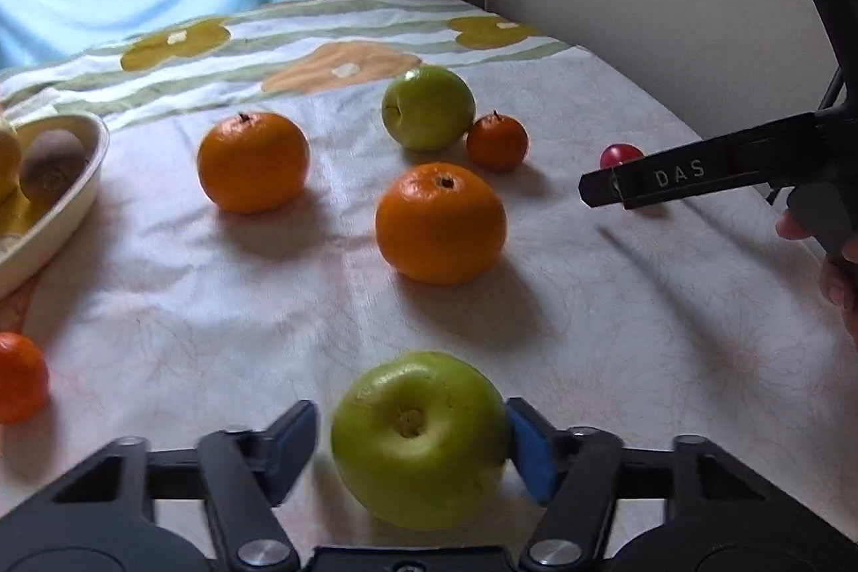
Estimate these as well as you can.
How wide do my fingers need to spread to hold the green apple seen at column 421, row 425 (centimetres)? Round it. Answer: about 5 cm
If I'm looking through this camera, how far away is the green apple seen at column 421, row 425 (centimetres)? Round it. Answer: about 12 cm
